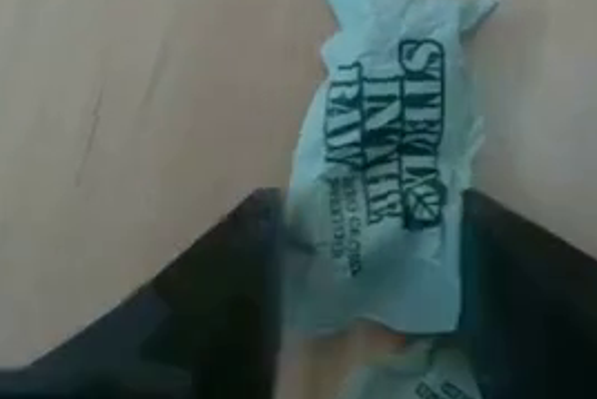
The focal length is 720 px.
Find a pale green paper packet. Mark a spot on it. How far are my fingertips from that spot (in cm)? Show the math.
Where the fingertips would meet: at (371, 221), depth ≈ 11.0 cm
Pale green paper packet: at (390, 137), depth ≈ 9.7 cm
Forward = object depth - fingertip depth = 9.7 - 11.0 = -1.3 cm
Right of the fingertips ≈ 0.1 cm
Down from the fingertips ≈ -1.3 cm
Straight-line distance = √(forward² + right² + down²) = √((-1.3)² + 0.1² + (-1.3)²) = 1.8 cm
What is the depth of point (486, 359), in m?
0.091
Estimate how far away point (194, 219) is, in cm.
10.8
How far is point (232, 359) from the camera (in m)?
0.067
